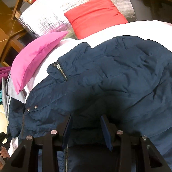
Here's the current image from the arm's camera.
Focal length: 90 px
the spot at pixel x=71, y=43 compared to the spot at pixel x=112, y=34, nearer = The spot at pixel x=112, y=34
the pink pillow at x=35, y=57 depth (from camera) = 13.2 in
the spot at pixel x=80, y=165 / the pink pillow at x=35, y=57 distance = 16.7 in
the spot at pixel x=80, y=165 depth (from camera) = 3.4 in
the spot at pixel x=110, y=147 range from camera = 2.3 in
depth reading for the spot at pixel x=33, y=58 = 13.1 in
